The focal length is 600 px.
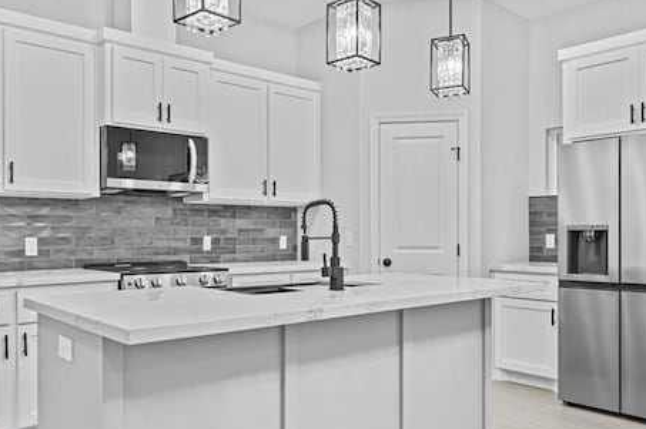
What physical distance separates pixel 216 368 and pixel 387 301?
2.35ft

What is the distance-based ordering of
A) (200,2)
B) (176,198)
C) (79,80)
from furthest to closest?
(176,198), (79,80), (200,2)

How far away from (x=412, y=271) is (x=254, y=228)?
1433mm

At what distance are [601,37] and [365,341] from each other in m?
3.72

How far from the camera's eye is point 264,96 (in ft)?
16.3

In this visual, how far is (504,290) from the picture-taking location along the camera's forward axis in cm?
287

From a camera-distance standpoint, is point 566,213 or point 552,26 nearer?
point 566,213

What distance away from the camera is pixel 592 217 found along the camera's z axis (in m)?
4.04

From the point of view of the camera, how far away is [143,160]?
13.1ft

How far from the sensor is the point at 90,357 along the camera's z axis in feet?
6.02

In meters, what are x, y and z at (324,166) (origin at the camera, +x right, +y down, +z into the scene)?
(0.01, -0.43, 5.36)

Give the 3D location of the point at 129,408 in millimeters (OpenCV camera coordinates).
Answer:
(-606, 606, 1829)

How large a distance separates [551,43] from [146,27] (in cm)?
339

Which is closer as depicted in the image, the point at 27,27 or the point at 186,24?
the point at 186,24

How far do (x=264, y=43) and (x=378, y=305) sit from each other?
373 cm

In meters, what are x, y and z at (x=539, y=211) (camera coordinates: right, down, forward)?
(1.89, -0.02, 5.29)

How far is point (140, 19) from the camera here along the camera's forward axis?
4155 mm

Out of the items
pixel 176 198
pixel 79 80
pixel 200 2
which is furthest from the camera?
pixel 176 198

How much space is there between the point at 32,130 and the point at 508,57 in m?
3.79

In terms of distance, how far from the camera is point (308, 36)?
5561mm

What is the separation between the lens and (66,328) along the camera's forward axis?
79.2 inches

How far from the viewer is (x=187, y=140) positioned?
13.9ft

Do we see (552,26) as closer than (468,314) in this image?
No
